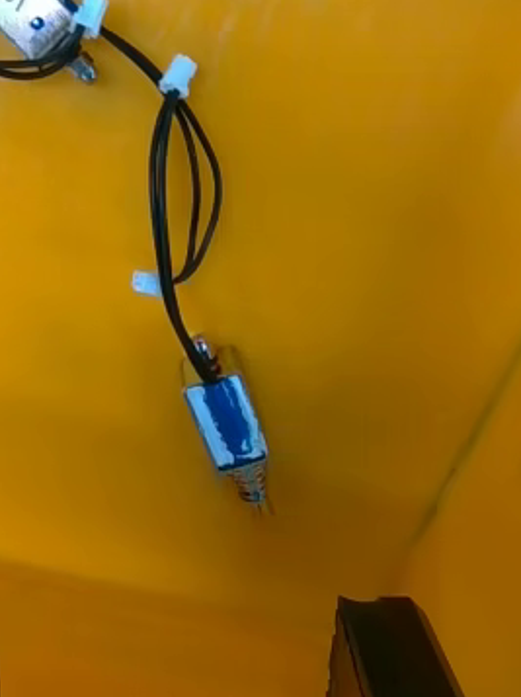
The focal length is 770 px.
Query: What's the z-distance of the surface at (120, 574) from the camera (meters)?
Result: Roughly 0.235 m.
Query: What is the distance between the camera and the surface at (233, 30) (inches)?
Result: 6.6 in from the camera.
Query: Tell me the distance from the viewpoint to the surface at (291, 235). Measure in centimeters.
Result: The depth is 19.4 cm.
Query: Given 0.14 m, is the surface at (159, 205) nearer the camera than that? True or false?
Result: false
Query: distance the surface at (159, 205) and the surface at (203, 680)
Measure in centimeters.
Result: approx 13.5 cm
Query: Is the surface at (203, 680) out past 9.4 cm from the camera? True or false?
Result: true
